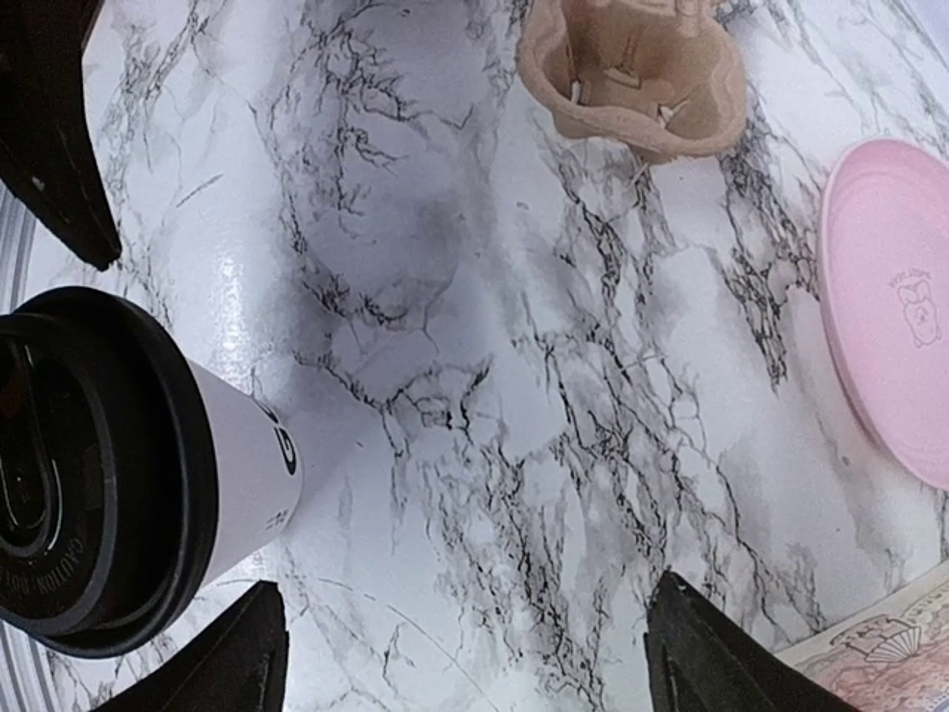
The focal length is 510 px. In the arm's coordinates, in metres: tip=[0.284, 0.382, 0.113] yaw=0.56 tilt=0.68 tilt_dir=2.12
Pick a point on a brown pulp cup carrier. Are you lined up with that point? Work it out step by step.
Brown pulp cup carrier: pixel (638, 76)
Going straight down, the gripper lands at: (464, 542)
Gap right in the picture ~ 0.095 m
Gap up in the picture ~ 0.223 m
Picture right, in the arm's axes = (cos(yaw), sin(yaw)) = (cos(0.56), sin(0.56)) = (0.847, 0.531)
Picture up, in the arm's axes = (-sin(yaw), cos(yaw)) = (-0.531, 0.847)
Move = gap right * picture right + gap up * picture up = 0.095 * (0.847, 0.531) + 0.223 * (-0.531, 0.847) = (-0.038, 0.239) m
Target = tip + move = (0.284, 0.382) + (-0.038, 0.239) = (0.246, 0.621) m
Distance to move = sqrt((-0.038)**2 + 0.239**2) = 0.242 m
Lined up (within 0.02 m)? 0.242 >= 0.02, so no
